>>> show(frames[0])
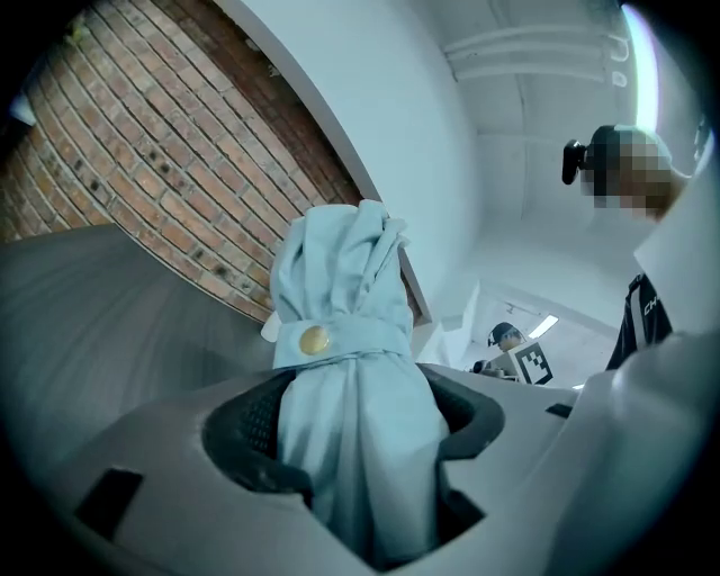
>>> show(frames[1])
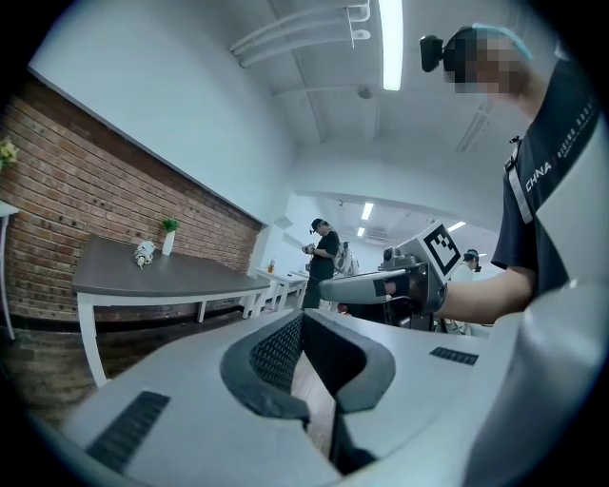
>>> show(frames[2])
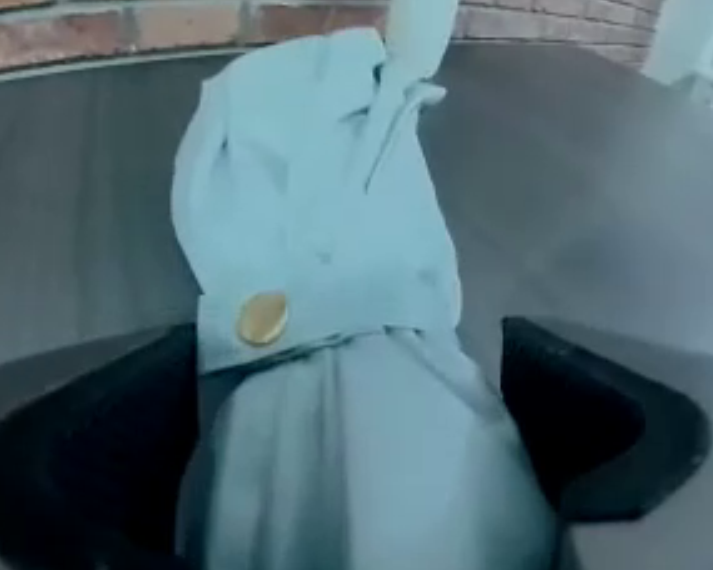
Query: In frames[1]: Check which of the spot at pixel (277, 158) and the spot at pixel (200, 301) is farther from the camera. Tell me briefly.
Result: I think the spot at pixel (277, 158).
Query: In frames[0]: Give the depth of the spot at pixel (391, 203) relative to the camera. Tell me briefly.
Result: Its depth is about 70 centimetres.
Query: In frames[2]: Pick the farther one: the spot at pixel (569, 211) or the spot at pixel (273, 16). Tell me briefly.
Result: Probably the spot at pixel (273, 16).
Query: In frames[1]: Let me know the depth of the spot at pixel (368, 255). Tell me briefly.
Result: Roughly 507 centimetres from the viewpoint.
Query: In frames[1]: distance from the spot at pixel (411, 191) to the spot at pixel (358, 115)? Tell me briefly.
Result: My estimate is 143 centimetres.
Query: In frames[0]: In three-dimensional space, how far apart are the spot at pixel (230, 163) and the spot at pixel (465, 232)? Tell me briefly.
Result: My estimate is 183 centimetres.
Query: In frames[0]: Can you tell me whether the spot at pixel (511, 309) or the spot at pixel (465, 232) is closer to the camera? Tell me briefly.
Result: The spot at pixel (465, 232) is in front.
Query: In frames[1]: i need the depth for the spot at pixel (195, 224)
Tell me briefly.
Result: I'd estimate 122 centimetres.
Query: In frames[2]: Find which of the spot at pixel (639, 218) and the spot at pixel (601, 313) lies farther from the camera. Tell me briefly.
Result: The more distant is the spot at pixel (639, 218).
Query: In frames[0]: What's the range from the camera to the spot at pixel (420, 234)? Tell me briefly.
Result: Looks like 93 centimetres.
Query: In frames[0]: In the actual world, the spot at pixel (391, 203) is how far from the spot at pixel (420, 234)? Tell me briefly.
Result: That's roughly 32 centimetres.
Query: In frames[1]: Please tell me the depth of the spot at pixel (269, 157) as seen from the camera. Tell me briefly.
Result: I'd estimate 188 centimetres.
